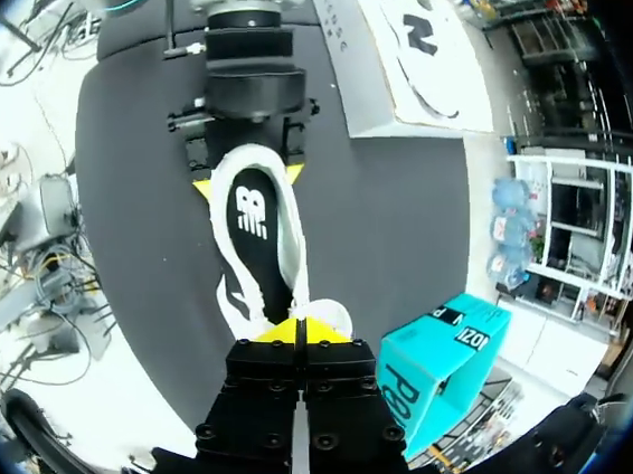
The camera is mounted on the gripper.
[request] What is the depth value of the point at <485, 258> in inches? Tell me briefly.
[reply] 76.1 inches from the camera.
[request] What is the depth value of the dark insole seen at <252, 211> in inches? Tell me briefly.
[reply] 9.8 inches from the camera.
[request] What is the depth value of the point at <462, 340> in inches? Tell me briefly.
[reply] 13.9 inches from the camera.
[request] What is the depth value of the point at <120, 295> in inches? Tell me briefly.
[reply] 9.2 inches from the camera.
